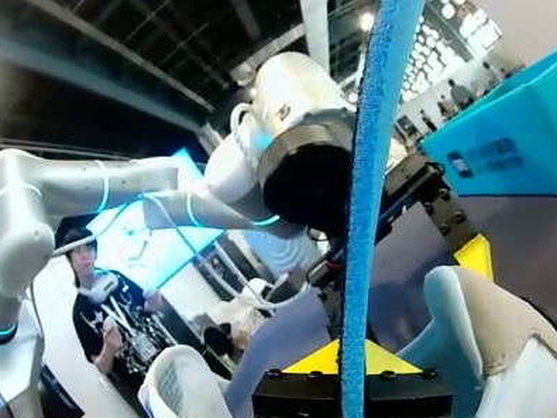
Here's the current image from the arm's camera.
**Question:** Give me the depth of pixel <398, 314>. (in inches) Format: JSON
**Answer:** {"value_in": 13.1}

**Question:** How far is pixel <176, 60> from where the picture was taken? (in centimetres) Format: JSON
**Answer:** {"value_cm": 529.5}

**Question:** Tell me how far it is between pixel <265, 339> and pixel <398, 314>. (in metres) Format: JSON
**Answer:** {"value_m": 0.431}

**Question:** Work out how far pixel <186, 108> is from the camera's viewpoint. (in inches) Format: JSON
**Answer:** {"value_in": 253.6}

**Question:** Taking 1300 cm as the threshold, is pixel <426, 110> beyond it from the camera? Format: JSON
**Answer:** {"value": false}

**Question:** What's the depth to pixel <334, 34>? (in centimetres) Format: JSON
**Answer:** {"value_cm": 652.1}

